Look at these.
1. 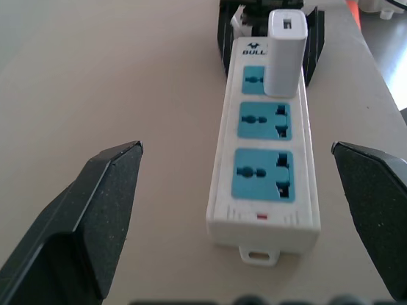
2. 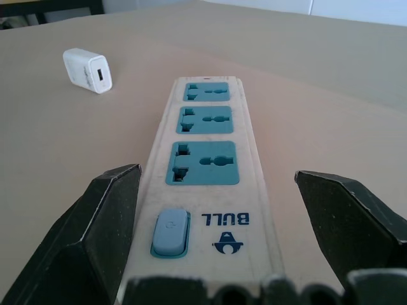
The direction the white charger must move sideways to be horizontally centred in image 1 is left.
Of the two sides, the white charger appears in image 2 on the left.
